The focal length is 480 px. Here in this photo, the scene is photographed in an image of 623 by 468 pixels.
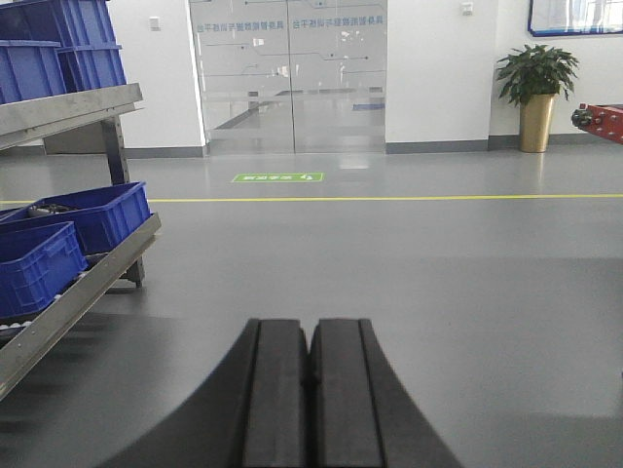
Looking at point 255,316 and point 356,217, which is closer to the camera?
point 255,316

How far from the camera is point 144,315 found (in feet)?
6.645

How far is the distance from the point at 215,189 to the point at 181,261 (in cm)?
133.6

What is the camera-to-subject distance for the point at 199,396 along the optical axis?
0.096m

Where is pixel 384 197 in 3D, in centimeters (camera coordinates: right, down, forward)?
(53.8, -9.7, 341.9)

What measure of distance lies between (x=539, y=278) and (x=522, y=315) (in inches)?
13.91

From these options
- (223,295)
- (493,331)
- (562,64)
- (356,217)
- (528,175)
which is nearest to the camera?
(493,331)

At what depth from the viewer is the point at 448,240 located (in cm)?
267.3

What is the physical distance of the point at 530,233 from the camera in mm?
2715

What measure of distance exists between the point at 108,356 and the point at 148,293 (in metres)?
0.448

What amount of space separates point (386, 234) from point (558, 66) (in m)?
2.566

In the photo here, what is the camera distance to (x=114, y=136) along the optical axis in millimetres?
1995

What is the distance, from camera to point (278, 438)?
8.5 cm

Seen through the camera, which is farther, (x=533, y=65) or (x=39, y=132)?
(x=533, y=65)

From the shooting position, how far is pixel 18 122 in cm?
117.8

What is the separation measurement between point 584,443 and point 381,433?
5.037 ft

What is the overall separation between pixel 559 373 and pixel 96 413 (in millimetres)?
1372

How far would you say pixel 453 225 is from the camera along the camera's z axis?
2.861m

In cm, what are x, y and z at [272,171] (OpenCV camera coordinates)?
(-25.5, -34.0, 426.7)

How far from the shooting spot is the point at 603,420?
141.4 centimetres

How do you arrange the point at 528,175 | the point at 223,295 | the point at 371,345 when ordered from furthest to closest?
the point at 528,175 > the point at 223,295 > the point at 371,345

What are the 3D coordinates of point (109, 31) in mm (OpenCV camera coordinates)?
(-640, -596, 1737)

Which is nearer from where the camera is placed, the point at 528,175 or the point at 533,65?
the point at 528,175
